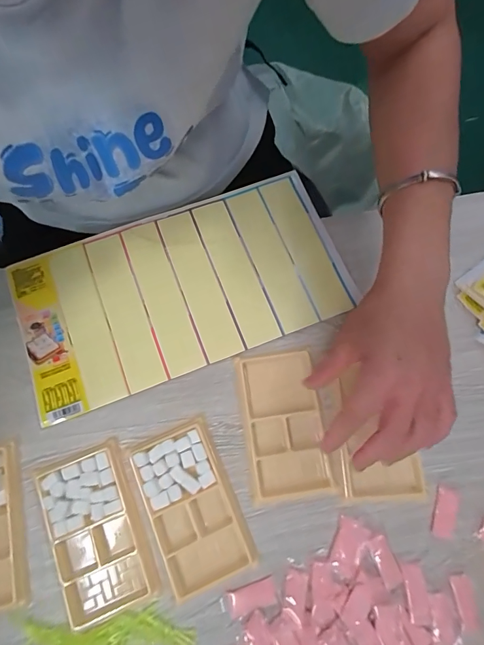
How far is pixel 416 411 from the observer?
0.27 metres

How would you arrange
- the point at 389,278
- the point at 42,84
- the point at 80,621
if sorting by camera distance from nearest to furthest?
the point at 42,84, the point at 389,278, the point at 80,621

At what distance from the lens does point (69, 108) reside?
238 millimetres

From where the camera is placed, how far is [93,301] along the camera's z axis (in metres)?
0.38

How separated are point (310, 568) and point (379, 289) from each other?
0.25 metres

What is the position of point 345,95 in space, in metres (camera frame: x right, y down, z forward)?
(0.291, -0.642, 1.037)

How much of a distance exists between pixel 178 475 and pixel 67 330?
0.589 ft

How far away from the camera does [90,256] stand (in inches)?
15.25

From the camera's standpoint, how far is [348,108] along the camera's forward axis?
1.03 metres

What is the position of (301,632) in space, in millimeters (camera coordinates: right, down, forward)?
(49, 255, 302)

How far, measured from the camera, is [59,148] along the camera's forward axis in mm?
234

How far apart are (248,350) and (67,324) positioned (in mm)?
184

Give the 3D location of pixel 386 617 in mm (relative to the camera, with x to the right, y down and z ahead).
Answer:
(120, 245, 305)

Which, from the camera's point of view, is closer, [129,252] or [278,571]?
[278,571]

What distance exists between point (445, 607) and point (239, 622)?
0.578ft

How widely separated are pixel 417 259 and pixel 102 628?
386mm

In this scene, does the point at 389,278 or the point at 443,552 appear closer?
the point at 389,278

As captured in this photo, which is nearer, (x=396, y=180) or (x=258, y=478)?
(x=396, y=180)

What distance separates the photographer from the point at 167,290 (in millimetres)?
377

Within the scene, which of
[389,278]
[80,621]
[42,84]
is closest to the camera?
[42,84]

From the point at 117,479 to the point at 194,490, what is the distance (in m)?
0.07

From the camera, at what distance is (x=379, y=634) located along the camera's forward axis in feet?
0.99

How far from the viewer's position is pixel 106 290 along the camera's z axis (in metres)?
0.38
